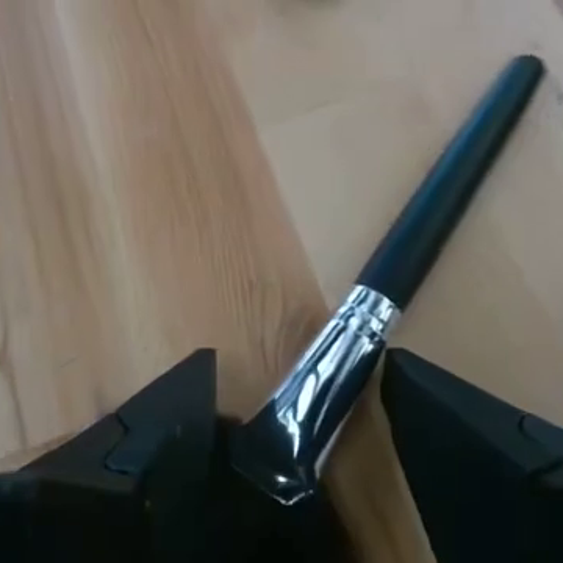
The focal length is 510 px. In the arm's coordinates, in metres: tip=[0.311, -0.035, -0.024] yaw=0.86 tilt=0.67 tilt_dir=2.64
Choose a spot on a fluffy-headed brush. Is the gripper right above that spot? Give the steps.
Fluffy-headed brush: pixel (382, 313)
Where the gripper would land: (305, 374)
Error right in the image ≈ 0.016 m
Error up in the image ≈ 0.010 m
Image right, in the arm's axes = (cos(yaw), sin(yaw)) = (cos(0.86), sin(0.86)) = (0.652, 0.758)
Image up, in the arm's axes = (-sin(yaw), cos(yaw)) = (-0.758, 0.652)
Move = error right × image right + error up × image up = 0.016 × (0.652, 0.758) + 0.010 × (-0.758, 0.652) = (0.003, 0.019) m
New position = tip + move = (0.311, -0.035) + (0.003, 0.019) = (0.314, -0.016) m
Length of the move = √(0.003² + 0.019²) = 0.019 m
Lined up (within 0.02 m)? 0.019 < 0.02, so yes
